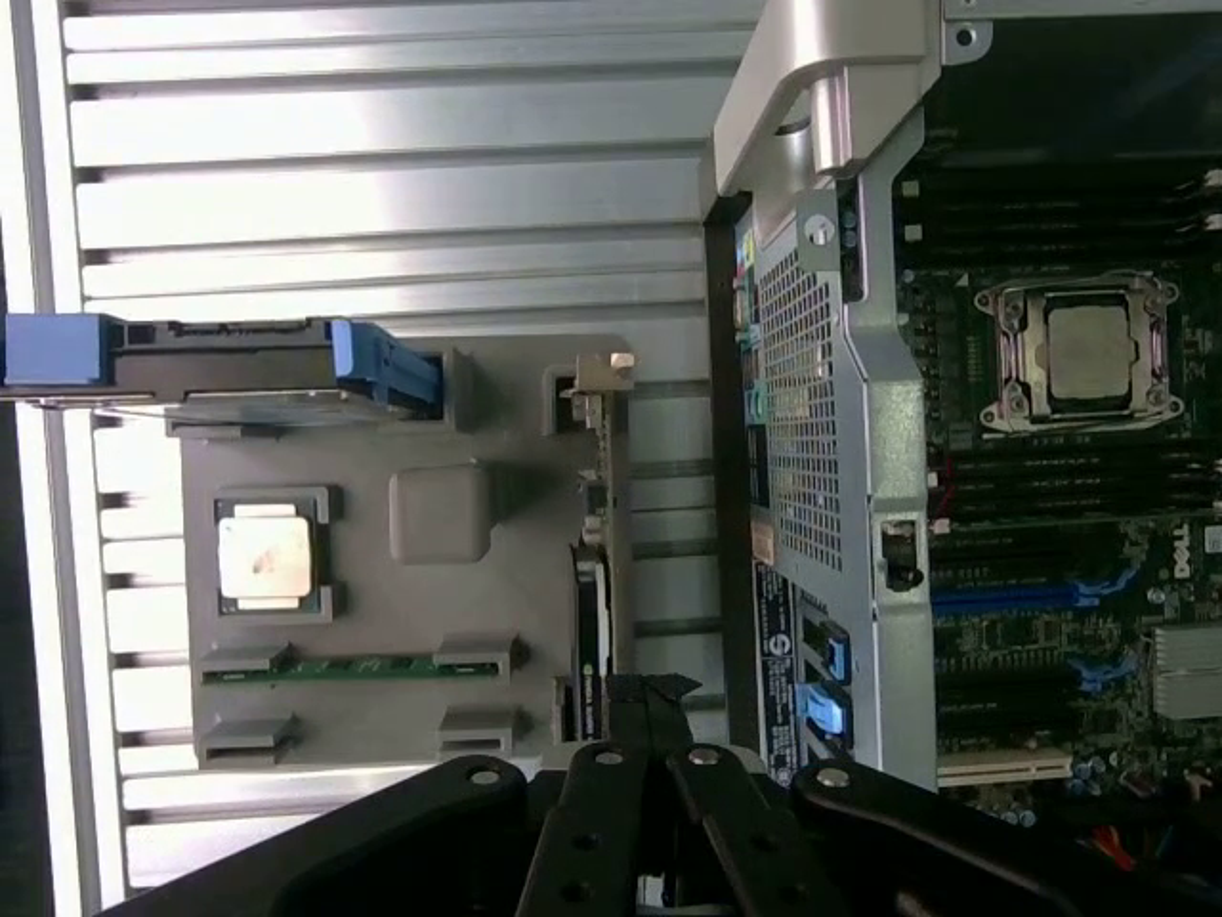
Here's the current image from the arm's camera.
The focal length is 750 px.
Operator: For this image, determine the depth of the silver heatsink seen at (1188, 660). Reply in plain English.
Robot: The range from the camera to the silver heatsink seen at (1188, 660) is 35.7 centimetres.
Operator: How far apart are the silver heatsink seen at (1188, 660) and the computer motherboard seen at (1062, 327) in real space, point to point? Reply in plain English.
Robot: The silver heatsink seen at (1188, 660) and the computer motherboard seen at (1062, 327) sit about 17.1 centimetres from each other.
